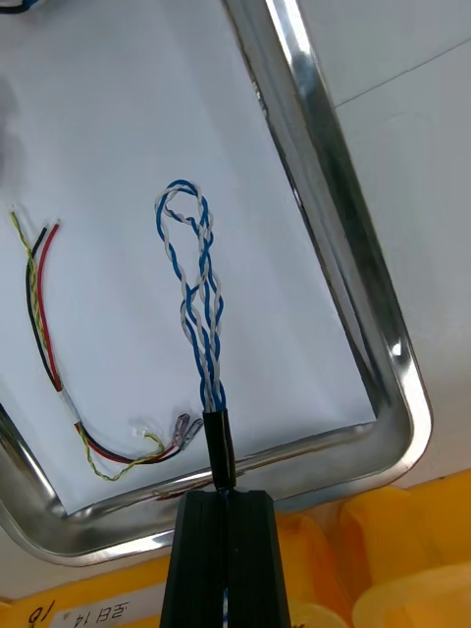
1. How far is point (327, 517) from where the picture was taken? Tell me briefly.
The camera is 25.1 centimetres from point (327, 517).
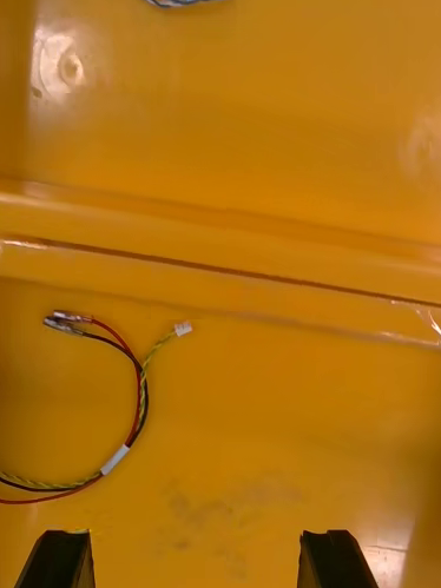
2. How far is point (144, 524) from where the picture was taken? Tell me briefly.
The camera is 27.0 centimetres from point (144, 524).
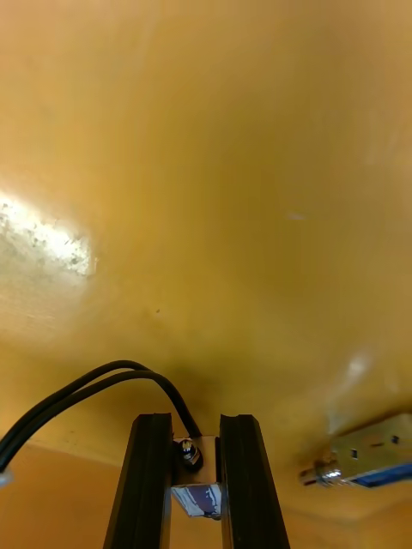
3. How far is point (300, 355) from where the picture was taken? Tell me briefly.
The camera is 9.7 centimetres from point (300, 355).
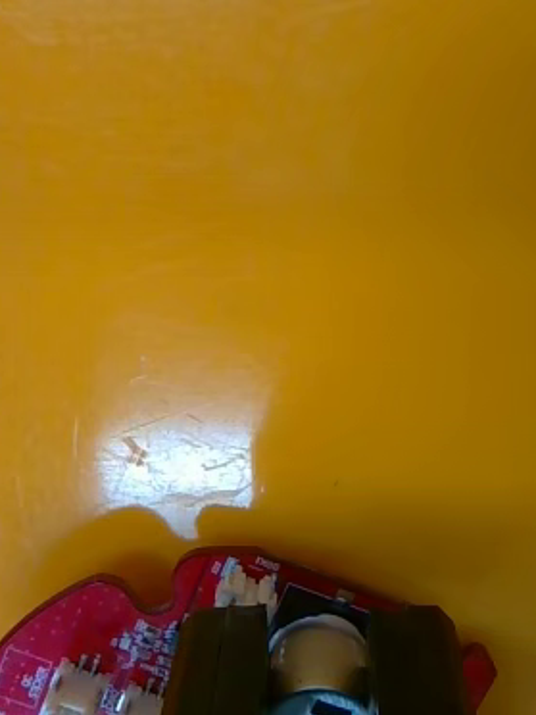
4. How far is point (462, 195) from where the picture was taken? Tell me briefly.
The camera is 8.5 centimetres from point (462, 195).
